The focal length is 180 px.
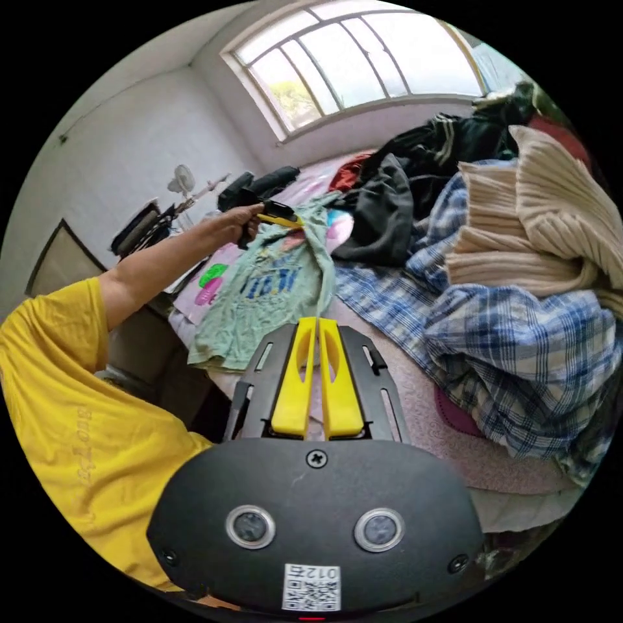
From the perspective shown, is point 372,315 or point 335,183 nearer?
point 372,315

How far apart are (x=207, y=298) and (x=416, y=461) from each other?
2.954ft

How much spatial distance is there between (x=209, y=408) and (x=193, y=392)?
69.67 inches

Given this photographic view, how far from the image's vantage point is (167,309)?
1025 millimetres

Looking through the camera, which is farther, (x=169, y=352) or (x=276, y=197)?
(x=169, y=352)

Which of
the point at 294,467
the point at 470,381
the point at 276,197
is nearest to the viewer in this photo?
the point at 294,467

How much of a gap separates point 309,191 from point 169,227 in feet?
4.135

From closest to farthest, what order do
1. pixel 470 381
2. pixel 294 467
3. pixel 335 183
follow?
pixel 294 467 → pixel 470 381 → pixel 335 183

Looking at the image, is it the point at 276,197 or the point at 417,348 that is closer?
the point at 417,348

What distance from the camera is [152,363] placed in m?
2.400

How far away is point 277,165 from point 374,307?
4007mm

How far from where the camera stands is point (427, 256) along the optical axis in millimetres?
336

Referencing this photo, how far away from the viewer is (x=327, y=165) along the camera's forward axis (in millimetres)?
1852

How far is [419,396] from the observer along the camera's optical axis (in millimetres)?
249

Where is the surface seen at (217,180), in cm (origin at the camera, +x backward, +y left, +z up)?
(-187.8, 127.6, 187.6)

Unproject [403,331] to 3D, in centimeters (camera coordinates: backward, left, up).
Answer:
(-32.4, -17.7, -2.5)

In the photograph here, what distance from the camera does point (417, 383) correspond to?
263 millimetres

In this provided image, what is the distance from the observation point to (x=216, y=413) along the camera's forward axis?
70.5 centimetres

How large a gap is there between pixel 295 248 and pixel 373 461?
730 millimetres

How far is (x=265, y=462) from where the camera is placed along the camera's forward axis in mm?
43

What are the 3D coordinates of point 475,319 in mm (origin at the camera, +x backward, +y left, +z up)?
(-153, -181, -1)

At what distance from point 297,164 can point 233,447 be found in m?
3.972

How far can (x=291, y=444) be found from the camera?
0.158 ft
